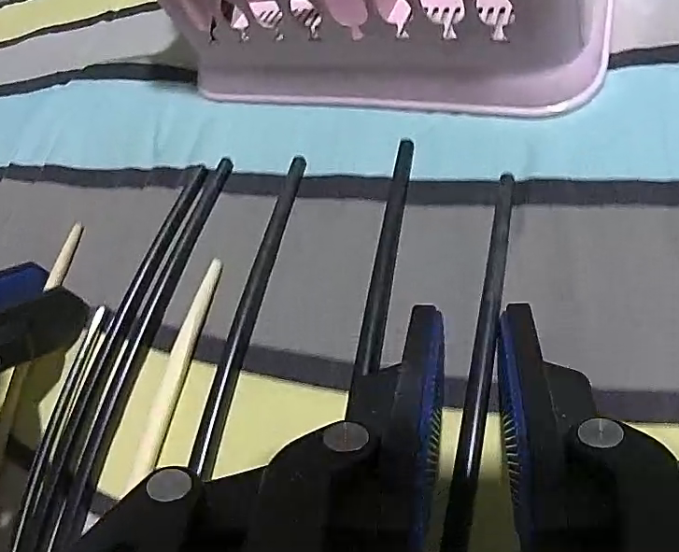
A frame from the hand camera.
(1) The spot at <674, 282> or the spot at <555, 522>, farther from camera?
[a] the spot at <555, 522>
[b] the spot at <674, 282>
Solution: b
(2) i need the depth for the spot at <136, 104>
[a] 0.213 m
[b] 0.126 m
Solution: a
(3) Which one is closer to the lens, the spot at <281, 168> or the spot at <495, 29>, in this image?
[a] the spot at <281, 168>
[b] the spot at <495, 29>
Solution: b
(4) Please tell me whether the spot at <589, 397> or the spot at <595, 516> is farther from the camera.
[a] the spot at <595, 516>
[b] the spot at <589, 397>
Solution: b
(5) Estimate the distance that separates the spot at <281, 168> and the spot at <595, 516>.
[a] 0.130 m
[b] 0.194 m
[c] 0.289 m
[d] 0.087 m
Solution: a
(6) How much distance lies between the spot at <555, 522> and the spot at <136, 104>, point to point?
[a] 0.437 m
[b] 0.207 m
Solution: b
